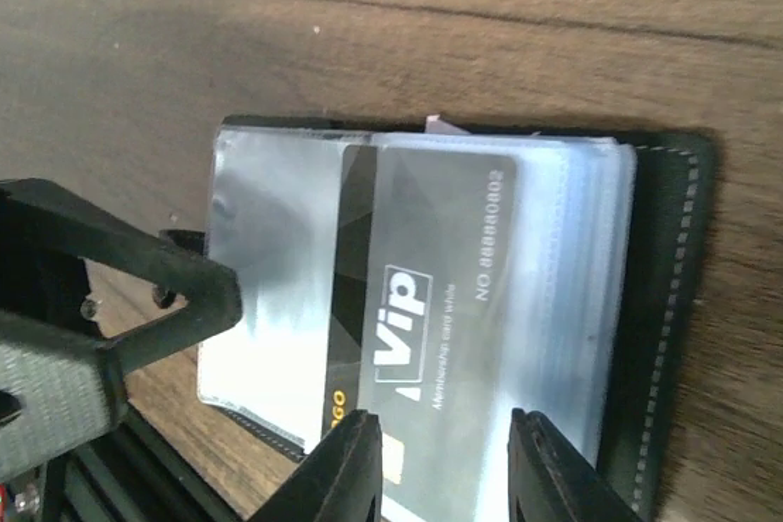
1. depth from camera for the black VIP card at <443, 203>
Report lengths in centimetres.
12.4 cm
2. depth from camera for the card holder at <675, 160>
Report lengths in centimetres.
10.2 cm
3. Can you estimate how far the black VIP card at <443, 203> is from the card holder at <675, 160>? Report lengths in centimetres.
4.9 cm
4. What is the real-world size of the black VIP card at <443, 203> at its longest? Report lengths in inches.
3.4 in
